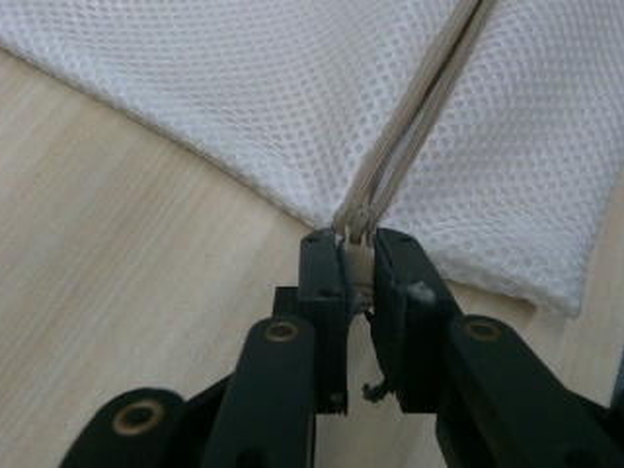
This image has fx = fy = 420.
How far is the point at (168, 336) from where the picture was taken? Answer in m. Format: JSON
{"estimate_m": 0.124}
How far do you reckon the zipper at (416, 125) is from the point at (371, 424)? Answer in m. Format: JSON
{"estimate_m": 0.094}
I'm trying to figure out if the point at (418, 314) or the zipper at (416, 125) is closer to the camera. Which? Format: JSON
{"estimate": "point at (418, 314)"}
How do the point at (104, 112) and the point at (371, 424) compare, which is closer to the camera? Format: JSON
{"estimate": "point at (371, 424)"}
What is the depth value of the point at (340, 375)? Answer in m. Format: JSON
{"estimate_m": 0.077}
Range to the point at (155, 264)? Answer in m. Format: JSON
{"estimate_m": 0.129}
camera to the point at (334, 297) distance pls
Answer in m. Format: JSON
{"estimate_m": 0.075}
